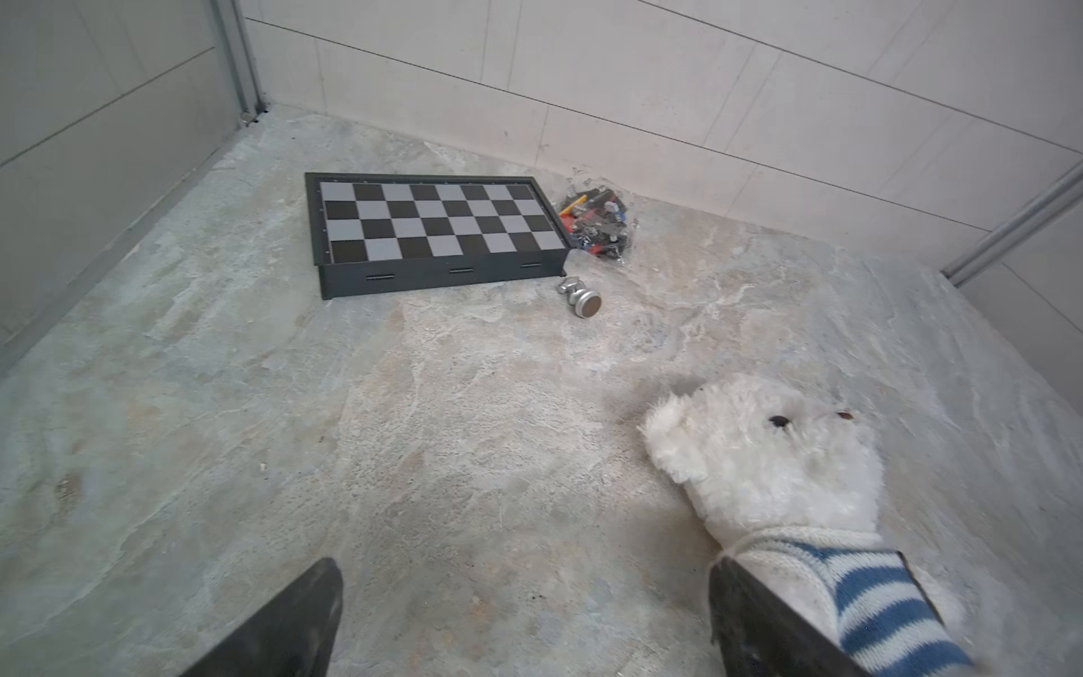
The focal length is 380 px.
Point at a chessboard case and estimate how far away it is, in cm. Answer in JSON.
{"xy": [351, 278], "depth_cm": 32.5}
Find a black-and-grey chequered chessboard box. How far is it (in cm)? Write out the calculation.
Pixel: (404, 231)
Edges: (311, 236), (555, 212)
Apparent size = √((555 - 311)² + (236 - 212)²) = 245 px
Physical size ≈ 24.6 cm
Distance from the camera = focal length · physical size / apparent size = 380 · 24.6 / 245 = 38.2 cm
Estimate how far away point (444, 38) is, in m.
0.476
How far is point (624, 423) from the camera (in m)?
0.329
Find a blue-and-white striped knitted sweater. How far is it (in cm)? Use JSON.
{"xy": [893, 636], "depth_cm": 17.8}
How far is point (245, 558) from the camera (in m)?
0.216
